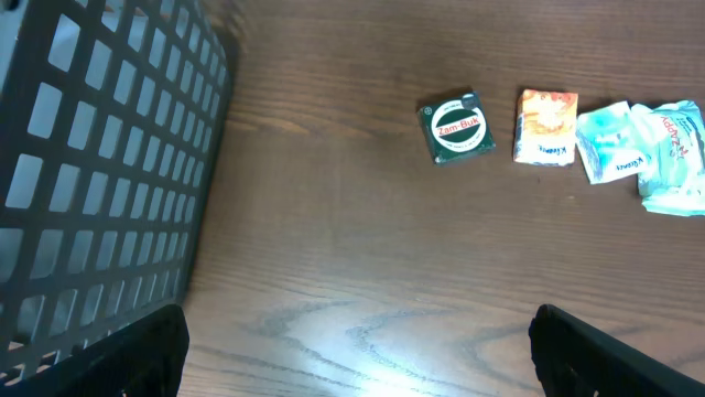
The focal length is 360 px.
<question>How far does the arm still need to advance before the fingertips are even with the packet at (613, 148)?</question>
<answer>26.7 centimeters.</answer>
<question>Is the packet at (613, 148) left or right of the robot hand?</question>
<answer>Right.</answer>
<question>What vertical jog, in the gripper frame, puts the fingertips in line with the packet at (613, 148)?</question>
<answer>3.7 centimeters down.</answer>
